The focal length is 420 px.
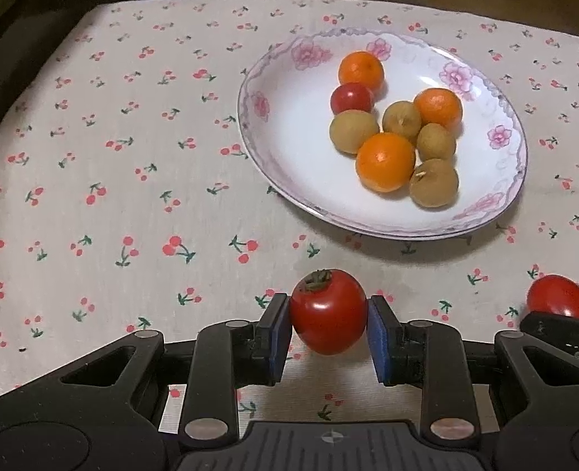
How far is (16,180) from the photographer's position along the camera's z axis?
24.2 cm

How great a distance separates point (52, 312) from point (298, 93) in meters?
0.21

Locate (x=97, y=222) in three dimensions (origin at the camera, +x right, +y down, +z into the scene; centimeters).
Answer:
(-11.5, -0.7, 23.1)

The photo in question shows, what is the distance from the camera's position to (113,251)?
223mm

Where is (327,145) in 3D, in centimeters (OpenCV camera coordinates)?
(2.4, -5.7, 26.0)

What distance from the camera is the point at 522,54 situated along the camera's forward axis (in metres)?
0.34

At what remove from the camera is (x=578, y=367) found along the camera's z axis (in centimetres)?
7.1

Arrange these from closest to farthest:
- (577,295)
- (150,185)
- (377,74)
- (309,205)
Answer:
1. (577,295)
2. (309,205)
3. (150,185)
4. (377,74)

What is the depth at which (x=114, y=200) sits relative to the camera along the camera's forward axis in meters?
0.24

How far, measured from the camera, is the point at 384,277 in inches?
8.76

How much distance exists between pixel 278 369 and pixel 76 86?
293 millimetres

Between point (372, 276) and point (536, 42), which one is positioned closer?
point (372, 276)

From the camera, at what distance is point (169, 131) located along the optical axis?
0.27m

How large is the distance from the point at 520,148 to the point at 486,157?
0.084 ft

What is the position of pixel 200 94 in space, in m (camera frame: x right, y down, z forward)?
(-0.068, -0.103, 0.294)

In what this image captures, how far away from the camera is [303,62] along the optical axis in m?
0.28

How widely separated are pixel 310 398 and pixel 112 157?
0.629ft

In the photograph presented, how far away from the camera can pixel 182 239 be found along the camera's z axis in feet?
0.75

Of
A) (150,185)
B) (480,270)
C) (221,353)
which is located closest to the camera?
(221,353)

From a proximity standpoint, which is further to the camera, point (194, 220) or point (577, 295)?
point (194, 220)

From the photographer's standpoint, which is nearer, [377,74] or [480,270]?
[480,270]

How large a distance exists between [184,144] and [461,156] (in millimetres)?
185

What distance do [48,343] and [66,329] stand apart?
14mm
